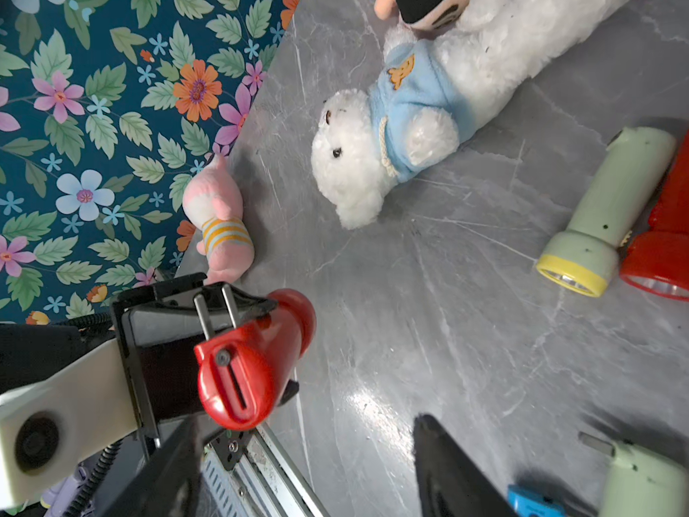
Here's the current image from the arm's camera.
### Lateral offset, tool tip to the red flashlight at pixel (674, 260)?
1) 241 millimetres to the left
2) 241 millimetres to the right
2

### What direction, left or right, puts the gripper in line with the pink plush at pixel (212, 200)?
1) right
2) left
2

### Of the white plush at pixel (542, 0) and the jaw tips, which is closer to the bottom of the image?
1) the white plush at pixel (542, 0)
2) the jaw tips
2

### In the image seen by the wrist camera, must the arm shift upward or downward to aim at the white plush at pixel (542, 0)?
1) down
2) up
2

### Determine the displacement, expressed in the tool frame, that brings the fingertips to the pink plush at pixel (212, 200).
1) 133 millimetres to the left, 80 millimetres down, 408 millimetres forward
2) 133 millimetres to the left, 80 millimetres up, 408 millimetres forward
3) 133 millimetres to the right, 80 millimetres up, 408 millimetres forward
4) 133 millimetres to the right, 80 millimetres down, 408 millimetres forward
1

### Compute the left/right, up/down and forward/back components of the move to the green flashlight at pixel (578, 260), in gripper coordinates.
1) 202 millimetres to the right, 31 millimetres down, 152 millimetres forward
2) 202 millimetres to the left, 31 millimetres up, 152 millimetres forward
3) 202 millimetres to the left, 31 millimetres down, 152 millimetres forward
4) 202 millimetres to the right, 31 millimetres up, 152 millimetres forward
1

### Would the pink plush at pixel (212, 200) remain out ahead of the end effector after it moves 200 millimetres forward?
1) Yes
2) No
1

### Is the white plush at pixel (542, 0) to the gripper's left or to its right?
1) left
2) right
2

